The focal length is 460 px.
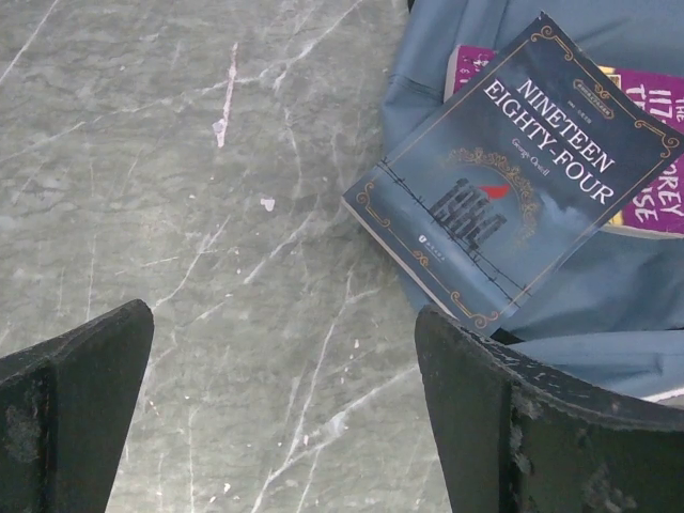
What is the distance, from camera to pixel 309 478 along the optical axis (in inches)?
13.44

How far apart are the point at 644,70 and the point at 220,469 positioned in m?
0.465

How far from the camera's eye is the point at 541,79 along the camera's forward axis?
35.9 centimetres

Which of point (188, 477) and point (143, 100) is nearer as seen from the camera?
point (188, 477)

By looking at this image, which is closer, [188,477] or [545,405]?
[545,405]

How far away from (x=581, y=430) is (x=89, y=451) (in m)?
0.100

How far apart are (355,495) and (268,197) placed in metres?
0.243

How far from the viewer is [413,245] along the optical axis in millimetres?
341

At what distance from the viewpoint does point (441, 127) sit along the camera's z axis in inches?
13.79

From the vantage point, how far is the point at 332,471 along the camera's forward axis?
1.132ft

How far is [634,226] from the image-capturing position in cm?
37.6

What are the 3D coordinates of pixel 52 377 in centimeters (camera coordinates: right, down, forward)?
(-5.7, 2.4, 8.6)

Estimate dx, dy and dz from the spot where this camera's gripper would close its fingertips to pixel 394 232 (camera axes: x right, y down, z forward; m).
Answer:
(0.057, -0.036, 0.193)

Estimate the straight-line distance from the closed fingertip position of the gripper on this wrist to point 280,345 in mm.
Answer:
220

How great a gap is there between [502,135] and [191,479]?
0.343 meters

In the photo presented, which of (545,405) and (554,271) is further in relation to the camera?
(554,271)

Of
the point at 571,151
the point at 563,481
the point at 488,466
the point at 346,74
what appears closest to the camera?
the point at 563,481

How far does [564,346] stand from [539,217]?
9.3 centimetres

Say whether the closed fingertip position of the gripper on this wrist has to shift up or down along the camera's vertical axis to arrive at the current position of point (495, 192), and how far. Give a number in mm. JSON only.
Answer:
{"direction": "up", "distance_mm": 65}

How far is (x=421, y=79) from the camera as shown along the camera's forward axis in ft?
1.273

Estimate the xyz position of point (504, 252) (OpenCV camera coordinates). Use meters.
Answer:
(0.116, -0.003, 0.342)

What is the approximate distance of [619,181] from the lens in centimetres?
35.1

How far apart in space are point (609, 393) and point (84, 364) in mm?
105

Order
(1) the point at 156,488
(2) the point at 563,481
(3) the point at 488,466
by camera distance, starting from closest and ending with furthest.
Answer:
(2) the point at 563,481
(3) the point at 488,466
(1) the point at 156,488

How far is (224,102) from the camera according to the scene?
0.398 metres

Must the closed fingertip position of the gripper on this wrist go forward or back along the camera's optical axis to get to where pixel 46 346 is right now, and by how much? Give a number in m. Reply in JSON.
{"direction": "back", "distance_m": 0.050}

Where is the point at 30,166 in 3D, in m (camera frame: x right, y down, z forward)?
(-0.260, -0.075, 0.360)
